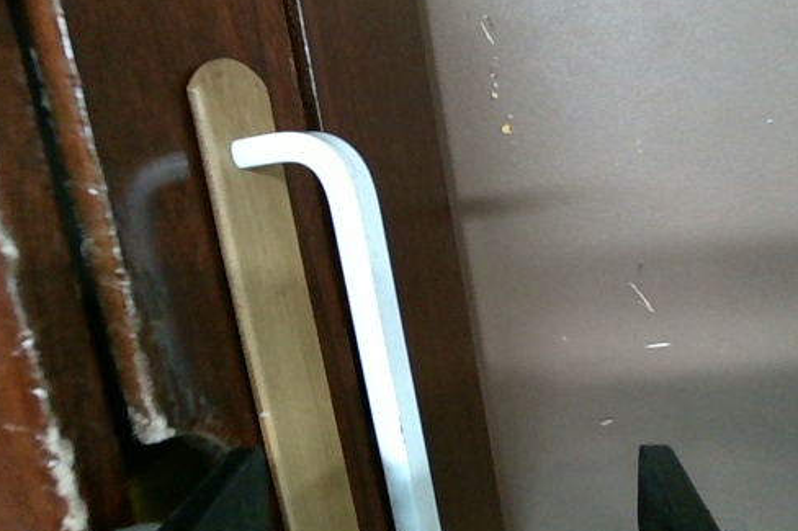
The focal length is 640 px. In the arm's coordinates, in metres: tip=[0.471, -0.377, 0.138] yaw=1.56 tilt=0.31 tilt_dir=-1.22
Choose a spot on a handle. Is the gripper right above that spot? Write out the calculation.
Handle: at (367, 298)
Going straight down, the gripper lands at: (558, 295)
Offset right in the image ≈ -0.018 m
Offset up in the image ≈ 0.045 m
Image right, in the arm's axes = (cos(yaw), sin(yaw)) = (cos(1.56), sin(1.56)) = (0.011, 1.000)
Image up, in the arm's axes = (-sin(yaw), cos(yaw)) = (-1.000, 0.011)
Move = offset right · image right + offset up · image up = -0.018 · (0.011, 1.000) + 0.045 · (-1.000, 0.011) = (-0.045, -0.018) m
New position = tip + move = (0.471, -0.377) + (-0.045, -0.018) = (0.426, -0.395) m
Distance to move = √((-0.045)² + (-0.018)²) = 0.048 m
Lined up (within 0.02 m)? 0.048 ≥ 0.02, so no
